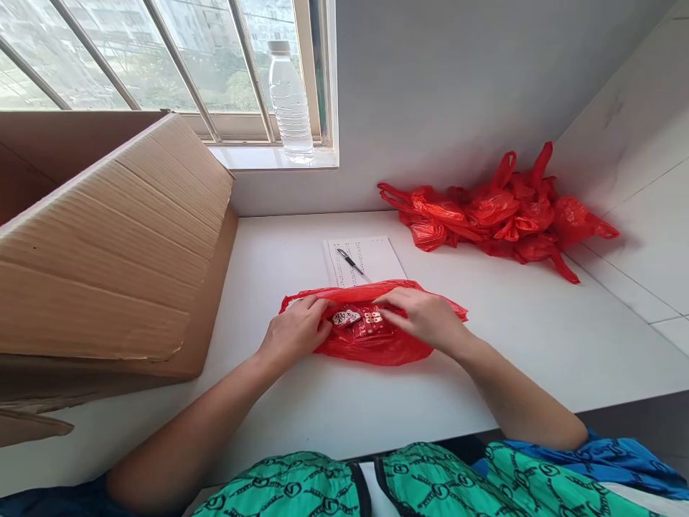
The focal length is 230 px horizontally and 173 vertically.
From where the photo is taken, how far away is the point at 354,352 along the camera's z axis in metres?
0.335

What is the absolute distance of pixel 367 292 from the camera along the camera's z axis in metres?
0.396

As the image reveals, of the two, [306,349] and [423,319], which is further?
[306,349]

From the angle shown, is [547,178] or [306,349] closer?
[306,349]

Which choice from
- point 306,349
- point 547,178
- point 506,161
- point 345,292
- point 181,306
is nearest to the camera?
point 181,306

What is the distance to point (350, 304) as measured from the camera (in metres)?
0.398

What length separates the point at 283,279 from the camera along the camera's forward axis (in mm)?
648

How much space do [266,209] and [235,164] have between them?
173mm

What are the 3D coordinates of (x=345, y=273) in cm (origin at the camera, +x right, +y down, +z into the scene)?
(0.2, 4.2, 46.4)

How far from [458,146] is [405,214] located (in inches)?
10.42

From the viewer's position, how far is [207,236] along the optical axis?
0.332 m

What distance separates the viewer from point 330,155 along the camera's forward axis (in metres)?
0.546

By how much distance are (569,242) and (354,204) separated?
0.519 m

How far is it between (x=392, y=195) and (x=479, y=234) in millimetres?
236

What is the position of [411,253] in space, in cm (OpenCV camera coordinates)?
(18.0, -1.7, 58.9)

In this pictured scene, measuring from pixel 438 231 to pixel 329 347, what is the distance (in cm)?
38.2

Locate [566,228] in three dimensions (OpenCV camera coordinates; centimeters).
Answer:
(45.4, -8.1, 43.2)

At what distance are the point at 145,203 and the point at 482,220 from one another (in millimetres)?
556

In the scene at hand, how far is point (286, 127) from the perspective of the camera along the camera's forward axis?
1.472 feet

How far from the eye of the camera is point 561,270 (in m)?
0.481

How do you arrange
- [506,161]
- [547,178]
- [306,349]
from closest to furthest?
[306,349], [506,161], [547,178]

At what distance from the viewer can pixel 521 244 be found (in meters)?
0.489
